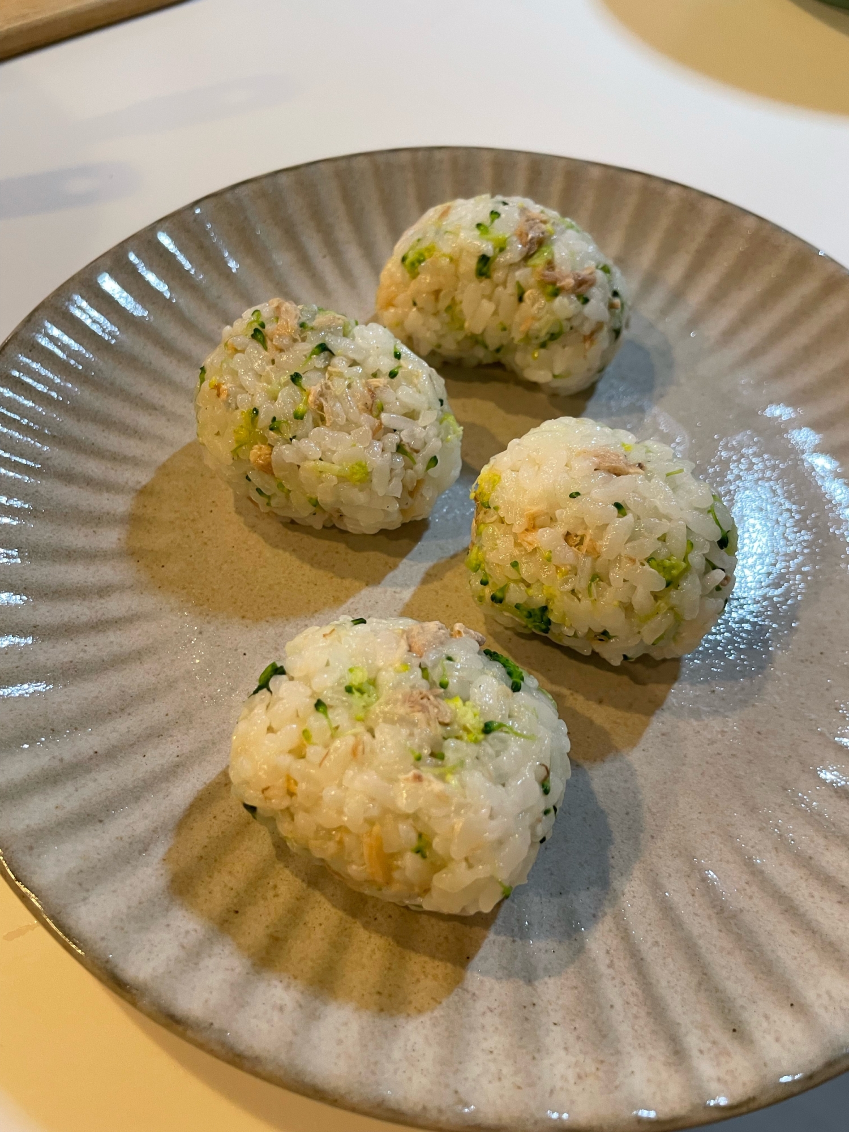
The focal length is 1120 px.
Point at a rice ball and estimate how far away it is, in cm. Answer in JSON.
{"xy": [403, 759], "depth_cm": 17.5}
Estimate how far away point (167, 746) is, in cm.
20.6
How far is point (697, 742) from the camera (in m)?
0.214
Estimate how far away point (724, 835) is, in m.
0.200
